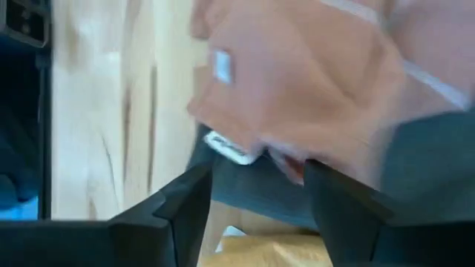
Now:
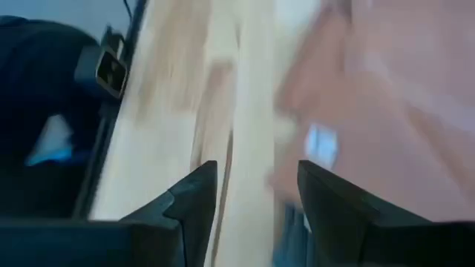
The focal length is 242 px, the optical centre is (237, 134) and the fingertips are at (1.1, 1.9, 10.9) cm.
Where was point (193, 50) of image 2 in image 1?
out of view
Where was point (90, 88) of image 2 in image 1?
[7, 42]
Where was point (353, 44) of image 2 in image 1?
out of view
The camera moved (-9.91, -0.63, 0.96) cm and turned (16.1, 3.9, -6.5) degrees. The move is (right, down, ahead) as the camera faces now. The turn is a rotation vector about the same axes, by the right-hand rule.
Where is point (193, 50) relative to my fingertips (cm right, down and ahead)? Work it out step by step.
Same point in image 1: out of view, so can't triangulate
Estimated depth ≈ 30.0 cm
Right of the camera = (x - centre x) · depth / focal length = (193 - 237) · 30.0 / 242 = -5.5 cm
Down from the camera = (y - centre y) · depth / focal length = (50 - 134) · 30.0 / 242 = -10.4 cm
From the fingertips = (right, down, depth) - fingertips = (-5.5, -10.4, 30.0) - (1.1, 1.9, 10.9) = (-6.6, -12.3, 19.1) cm
Between the fingers? no
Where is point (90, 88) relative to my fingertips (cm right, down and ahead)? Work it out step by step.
Same point in image 1: (7, 42)
Lens distortion: small
Without the rotation = (7, 42) rotated by (-16.1, -3.9, 6.5) degrees = (2, 85)
Shift in x = 2 - 90 = -88 px
Pixels from centre = 2 - 237 = -235 px
Depth = (focal length · move right - pixels from centre · move ahead) / shift = (242 · (-9.91) - (-235) · 0.96) / (-88) = (-2398.22 - (-225.6)) / (-88) = -2172.62 / (-88) = 24.7 cm
Right of the camera ≈ -15.2 cm
Down from the camera ≈ -4.7 cm
From the fingertips = (right, down, depth) - fingertips = (-15.2, -4.7, 24.7) - (1.1, 1.9, 10.9) = (-16.3, -6.6, 13.8) cm
Between the fingers? no
